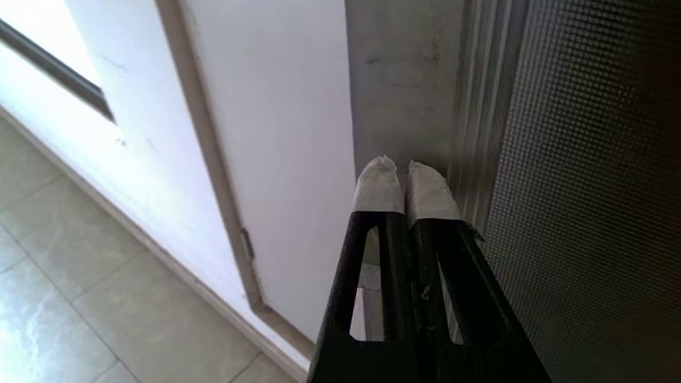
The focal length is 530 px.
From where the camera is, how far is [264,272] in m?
1.26

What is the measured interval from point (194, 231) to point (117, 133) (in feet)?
1.04

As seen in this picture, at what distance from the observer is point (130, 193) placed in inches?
63.17

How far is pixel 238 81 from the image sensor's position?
849mm

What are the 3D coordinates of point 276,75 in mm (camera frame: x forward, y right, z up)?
(760, -90, 164)

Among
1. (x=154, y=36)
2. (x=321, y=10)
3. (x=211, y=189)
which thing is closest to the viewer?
(x=321, y=10)

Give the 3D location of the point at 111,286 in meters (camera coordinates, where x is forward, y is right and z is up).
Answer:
(1.709, -0.724, -0.301)

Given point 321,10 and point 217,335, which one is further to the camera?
point 217,335

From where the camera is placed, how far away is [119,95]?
46.81 inches

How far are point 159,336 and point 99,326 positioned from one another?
0.20 m

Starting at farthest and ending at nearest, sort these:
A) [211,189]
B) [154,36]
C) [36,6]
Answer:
[36,6] > [211,189] > [154,36]

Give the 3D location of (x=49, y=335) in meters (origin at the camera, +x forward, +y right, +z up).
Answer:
(1.597, -0.862, -0.428)

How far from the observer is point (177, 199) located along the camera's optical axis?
51.45 inches

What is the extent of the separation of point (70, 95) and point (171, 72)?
76.8cm

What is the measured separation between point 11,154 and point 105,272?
2.876 feet

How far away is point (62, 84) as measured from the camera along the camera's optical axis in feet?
5.18

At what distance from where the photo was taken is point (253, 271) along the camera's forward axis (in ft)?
4.33

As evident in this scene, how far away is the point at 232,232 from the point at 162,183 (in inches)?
9.90

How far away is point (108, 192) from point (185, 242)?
0.50 m

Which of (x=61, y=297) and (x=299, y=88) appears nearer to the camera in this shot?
(x=299, y=88)

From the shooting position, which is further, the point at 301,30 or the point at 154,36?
the point at 154,36

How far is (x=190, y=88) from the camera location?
3.079 feet

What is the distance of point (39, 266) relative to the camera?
5.877ft
